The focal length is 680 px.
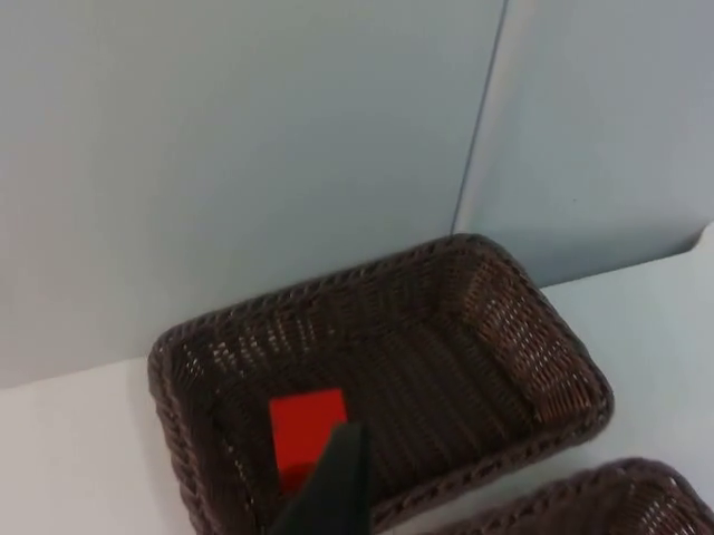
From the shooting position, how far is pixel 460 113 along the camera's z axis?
46.2 cm

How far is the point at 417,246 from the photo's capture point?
0.55 metres

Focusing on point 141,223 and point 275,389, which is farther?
point 275,389

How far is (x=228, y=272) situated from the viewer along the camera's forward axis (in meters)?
0.51

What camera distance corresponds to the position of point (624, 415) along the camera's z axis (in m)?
0.55

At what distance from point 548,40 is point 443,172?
0.372 feet

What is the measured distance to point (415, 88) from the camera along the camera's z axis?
432 millimetres

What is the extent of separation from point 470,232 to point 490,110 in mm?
128

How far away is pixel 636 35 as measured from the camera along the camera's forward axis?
459 mm

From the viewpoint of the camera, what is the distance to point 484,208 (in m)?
0.55

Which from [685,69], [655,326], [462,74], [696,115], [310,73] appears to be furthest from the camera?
[655,326]

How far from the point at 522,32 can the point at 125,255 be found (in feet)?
0.97

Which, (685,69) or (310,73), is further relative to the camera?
(685,69)

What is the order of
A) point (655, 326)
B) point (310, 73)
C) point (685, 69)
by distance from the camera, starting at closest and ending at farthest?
point (310, 73) < point (685, 69) < point (655, 326)

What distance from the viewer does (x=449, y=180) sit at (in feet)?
1.68

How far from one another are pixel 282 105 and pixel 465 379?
261 millimetres

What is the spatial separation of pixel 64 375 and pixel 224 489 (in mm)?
183

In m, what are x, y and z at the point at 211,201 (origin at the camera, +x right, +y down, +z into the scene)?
(-0.098, -0.052, 0.449)

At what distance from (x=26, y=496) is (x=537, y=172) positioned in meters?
0.45

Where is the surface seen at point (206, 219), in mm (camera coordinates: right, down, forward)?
(-104, -41, 460)

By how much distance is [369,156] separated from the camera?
0.46 m

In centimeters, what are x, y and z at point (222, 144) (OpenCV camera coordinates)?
(-8.4, -8.3, 41.6)

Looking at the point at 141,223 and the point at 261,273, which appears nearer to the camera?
the point at 141,223
